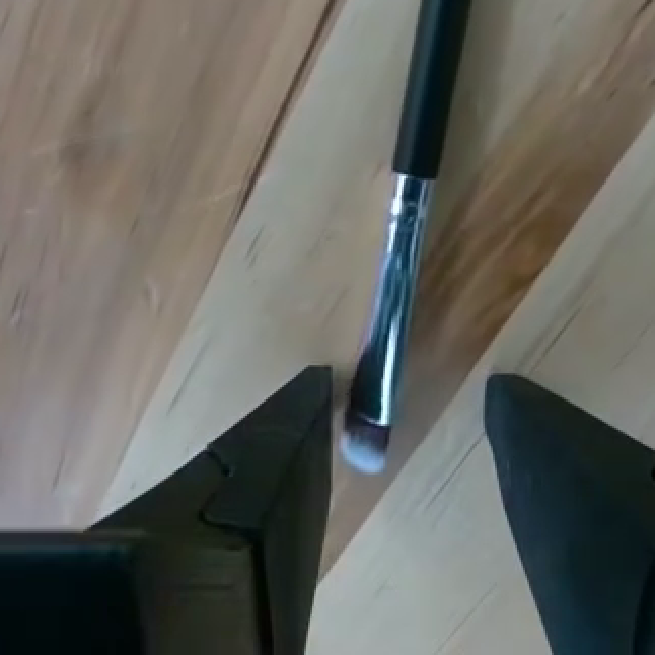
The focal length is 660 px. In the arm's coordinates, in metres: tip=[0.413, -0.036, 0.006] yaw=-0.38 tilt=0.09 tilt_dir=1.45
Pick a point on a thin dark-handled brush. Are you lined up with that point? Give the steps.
Thin dark-handled brush: at (416, 128)
Going straight down, the gripper lands at: (415, 409)
Offset right in the picture ~ -0.001 m
Offset up in the picture ~ 0.045 m
Picture right, in the arm's axes = (cos(yaw), sin(yaw)) = (cos(-0.38), sin(-0.38)) = (0.929, -0.371)
Picture up, in the arm's axes = (-sin(yaw), cos(yaw)) = (0.371, 0.929)
Move = offset right * picture right + offset up * picture up = -0.001 * (0.929, -0.371) + 0.045 * (0.371, 0.929) = (0.016, 0.042) m
New position = tip + move = (0.413, -0.036) + (0.016, 0.042) = (0.429, 0.006) m
Distance to move = sqrt(0.016**2 + 0.042**2) = 0.045 m
Lined up (within 0.02 m)? 0.045 >= 0.02, so no
